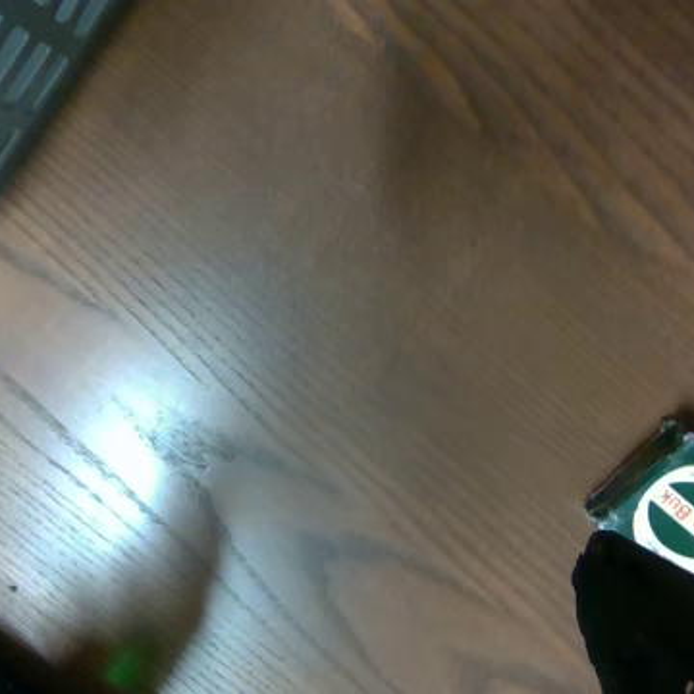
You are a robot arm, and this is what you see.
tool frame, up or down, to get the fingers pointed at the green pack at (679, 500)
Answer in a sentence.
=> In the end effector's frame, pointing straight at the green pack at (679, 500) requires the gripper to move down.
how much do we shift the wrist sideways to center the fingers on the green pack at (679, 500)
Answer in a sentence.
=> Relative to the jaws, the side-to-side position of the green pack at (679, 500) is 19.4 cm right.
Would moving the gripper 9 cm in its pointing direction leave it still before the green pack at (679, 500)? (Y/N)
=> Y
